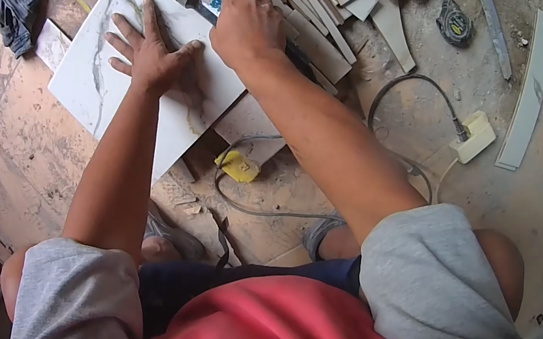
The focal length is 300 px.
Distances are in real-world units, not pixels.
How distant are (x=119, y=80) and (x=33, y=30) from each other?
0.30m

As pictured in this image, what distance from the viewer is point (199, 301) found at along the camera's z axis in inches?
12.81

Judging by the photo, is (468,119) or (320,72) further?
(468,119)

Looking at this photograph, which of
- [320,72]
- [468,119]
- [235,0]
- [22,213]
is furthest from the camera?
[22,213]

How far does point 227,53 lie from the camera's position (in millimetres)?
346

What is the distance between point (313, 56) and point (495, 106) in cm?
47.4

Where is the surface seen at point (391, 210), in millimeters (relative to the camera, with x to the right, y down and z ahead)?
(115, 41, 274)

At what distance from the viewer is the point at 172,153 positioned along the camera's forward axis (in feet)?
1.74

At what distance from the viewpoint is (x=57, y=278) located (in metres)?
0.21

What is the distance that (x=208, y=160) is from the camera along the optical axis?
62.1 centimetres

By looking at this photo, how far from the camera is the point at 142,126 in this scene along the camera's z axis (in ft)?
1.13

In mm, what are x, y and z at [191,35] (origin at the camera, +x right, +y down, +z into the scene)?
(-124, -209, 428)

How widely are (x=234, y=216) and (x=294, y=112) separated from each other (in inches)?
16.70

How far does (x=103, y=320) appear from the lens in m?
0.20

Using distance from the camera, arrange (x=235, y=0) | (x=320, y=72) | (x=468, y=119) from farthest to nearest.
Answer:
(x=468, y=119), (x=320, y=72), (x=235, y=0)

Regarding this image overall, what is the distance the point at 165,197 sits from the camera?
0.67 metres

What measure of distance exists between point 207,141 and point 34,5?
1.646 feet

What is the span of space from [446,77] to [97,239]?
65.5 centimetres

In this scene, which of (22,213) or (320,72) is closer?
(320,72)

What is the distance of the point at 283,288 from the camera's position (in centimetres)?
29.6

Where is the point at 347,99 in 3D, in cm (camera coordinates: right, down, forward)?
(14.8, -13.2, 55.8)

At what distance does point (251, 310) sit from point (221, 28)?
1.049 feet
